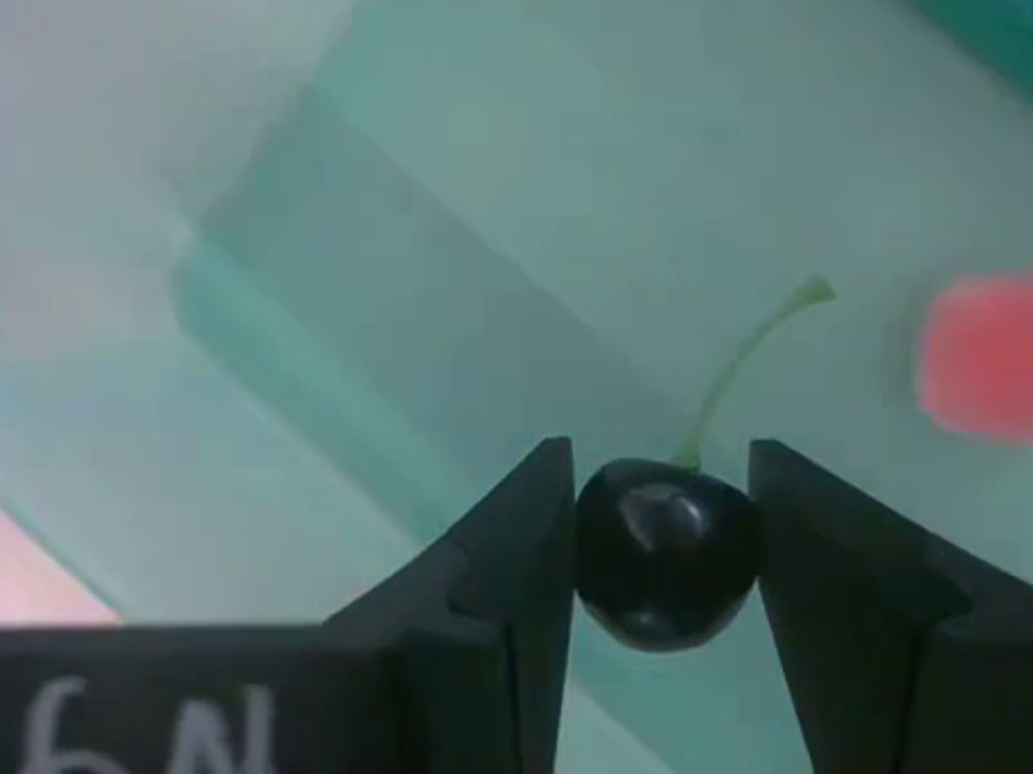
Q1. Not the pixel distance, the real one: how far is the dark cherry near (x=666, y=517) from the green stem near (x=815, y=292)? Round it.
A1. 9cm

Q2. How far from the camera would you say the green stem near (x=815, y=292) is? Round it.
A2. 16cm

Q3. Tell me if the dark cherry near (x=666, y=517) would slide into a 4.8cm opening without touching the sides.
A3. yes

